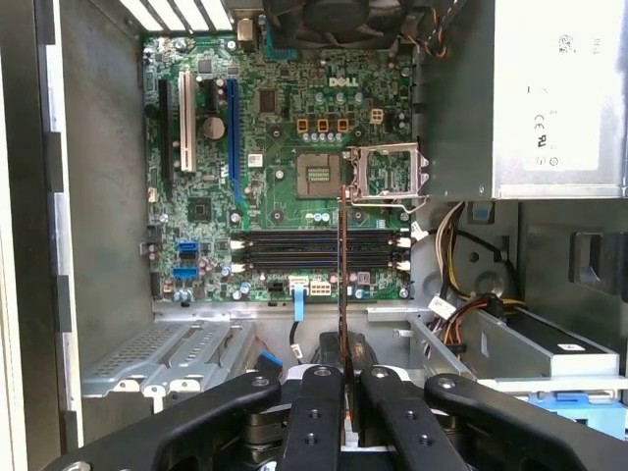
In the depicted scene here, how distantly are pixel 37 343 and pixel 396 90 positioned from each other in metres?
0.328

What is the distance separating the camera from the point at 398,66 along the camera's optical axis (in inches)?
13.78

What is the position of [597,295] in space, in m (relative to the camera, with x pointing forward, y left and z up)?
(0.250, -0.184, -0.036)

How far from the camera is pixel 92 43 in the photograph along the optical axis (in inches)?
10.80

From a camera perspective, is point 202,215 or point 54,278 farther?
point 202,215

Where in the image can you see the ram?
(343, 274)

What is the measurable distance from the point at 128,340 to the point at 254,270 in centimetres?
12.1

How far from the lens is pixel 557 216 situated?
0.307 meters

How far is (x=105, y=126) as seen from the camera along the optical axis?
0.293m

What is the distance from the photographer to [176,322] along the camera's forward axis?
36.7cm

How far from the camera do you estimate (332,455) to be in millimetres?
74

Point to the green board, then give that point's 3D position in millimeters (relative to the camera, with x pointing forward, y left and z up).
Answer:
(284,168), at (357, 28, 66)

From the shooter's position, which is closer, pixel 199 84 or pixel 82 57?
pixel 82 57

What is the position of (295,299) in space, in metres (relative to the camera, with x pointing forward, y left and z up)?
(0.348, 0.017, -0.053)

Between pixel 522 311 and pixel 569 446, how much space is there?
0.911 ft

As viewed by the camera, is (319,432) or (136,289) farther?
(136,289)

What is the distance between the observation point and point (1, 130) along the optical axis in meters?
0.197

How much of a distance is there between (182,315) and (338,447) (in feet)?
1.070

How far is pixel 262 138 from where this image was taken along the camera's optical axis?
0.354 meters
